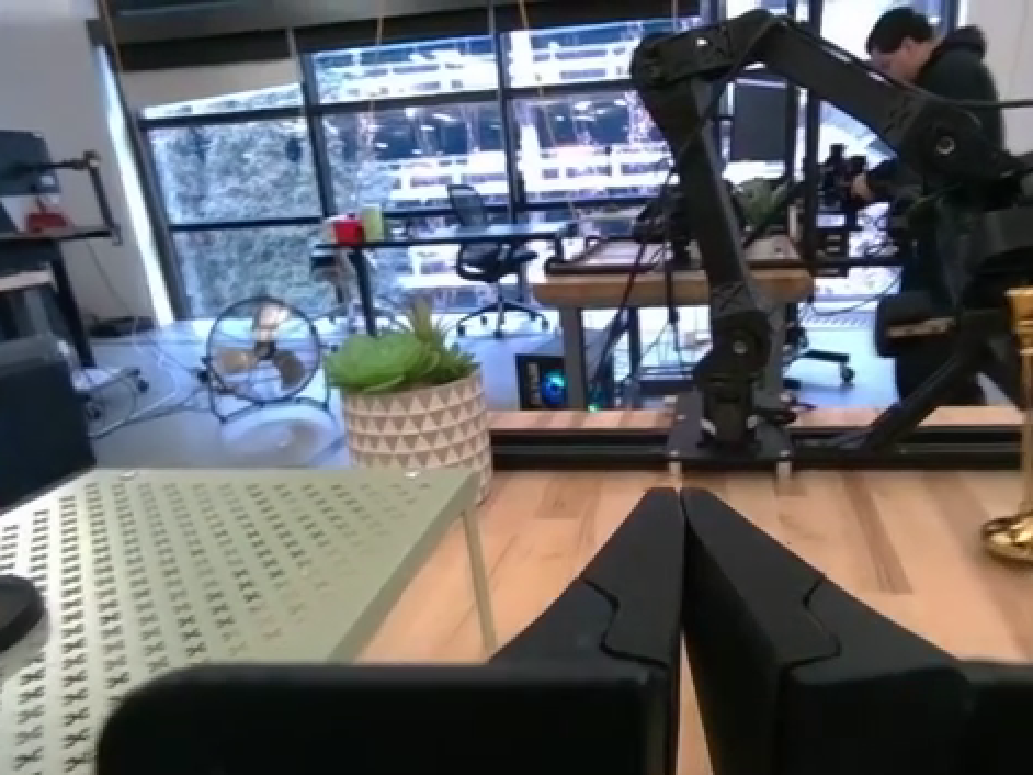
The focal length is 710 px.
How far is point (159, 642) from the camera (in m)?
0.249
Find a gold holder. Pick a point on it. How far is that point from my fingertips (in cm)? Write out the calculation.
Where the fingertips would meet: pixel (682, 526), depth ≈ 11.0 cm
Gold holder: pixel (1023, 538), depth ≈ 53.8 cm
Ahead = object depth - fingertip depth = 53.8 - 11.0 = 42.8 cm
Right of the fingertips ≈ 30.0 cm
Down from the fingertips ≈ 8.5 cm
Straight-line distance = sqrt(ahead^2 + right^2 + down^2) = sqrt(42.8^2 + 30.0^2 + 8.5^2) = 53.0 cm
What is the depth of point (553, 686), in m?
0.035
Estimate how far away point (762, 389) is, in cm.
73.9
